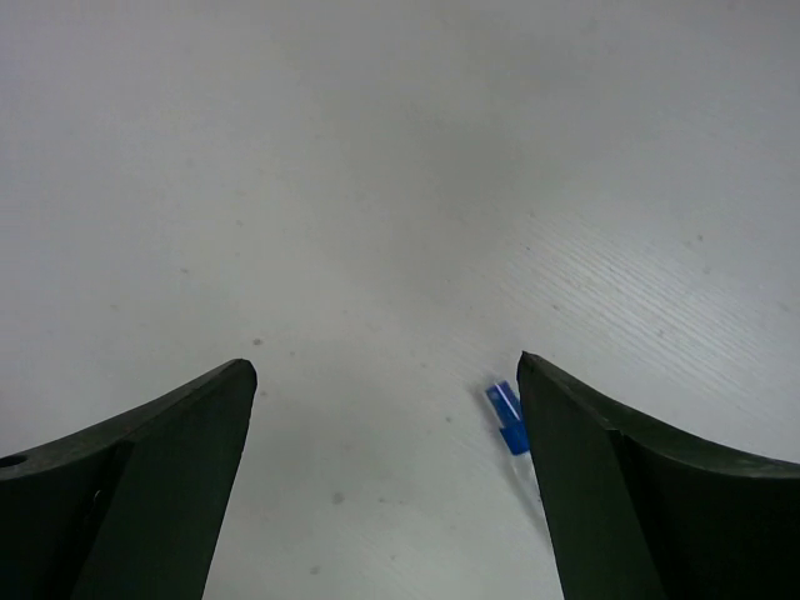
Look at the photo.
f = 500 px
**Estimate the camera's range to the blue cap.**
27.2 cm

**Which direction and how far sideways to align the fingertips with the blue cap?**
6.3 cm to the right

